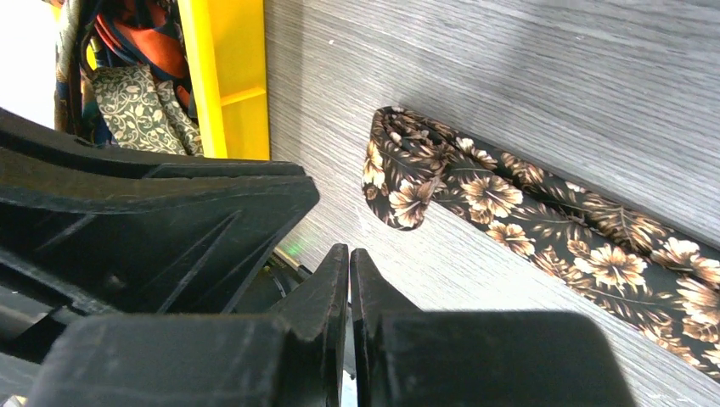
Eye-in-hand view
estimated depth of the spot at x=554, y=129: 6.3 inches
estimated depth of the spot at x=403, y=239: 10.1 inches
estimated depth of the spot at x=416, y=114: 7.9 inches
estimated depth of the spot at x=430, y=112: 7.8 inches
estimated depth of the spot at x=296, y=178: 5.9 inches
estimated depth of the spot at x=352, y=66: 8.5 inches
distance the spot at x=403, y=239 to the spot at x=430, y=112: 3.7 inches
